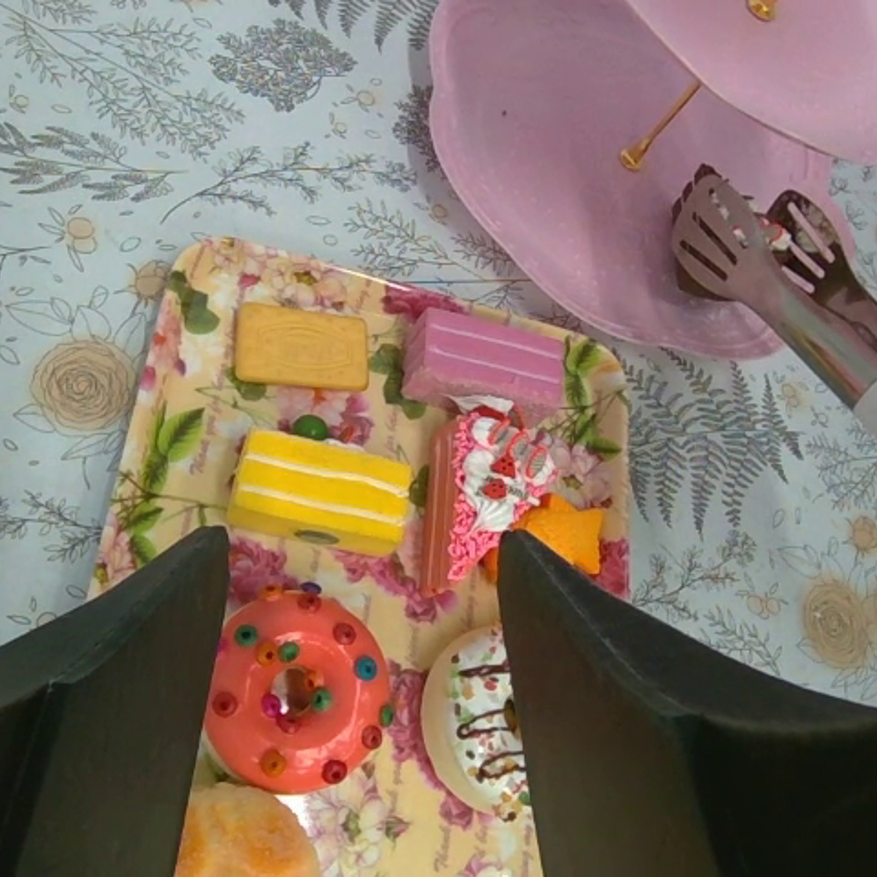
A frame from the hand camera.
A scanner reads this picture one horizontal line at a time, beginning with the bottom line. Which of the yellow cake at <322, 494> or the red doughnut at <295, 722> does it reach first?
The red doughnut.

Using screen coordinates where y increases downward, is the dy needed to move a cursor from the yellow cake at <322, 494> to the red doughnut at <295, 722> positive or negative?
Positive.

If a hook dragged the red doughnut at <295, 722> horizontally until it lined up with the picture's centre, would it move right or left?
Right.

The sugared bun at <245, 839> would end up on which side, right or left, if the picture were turned through 360°?
Left.

Which vertical rule-of-thirds line is the red doughnut at <295, 722> farther from: right or left?
Right.

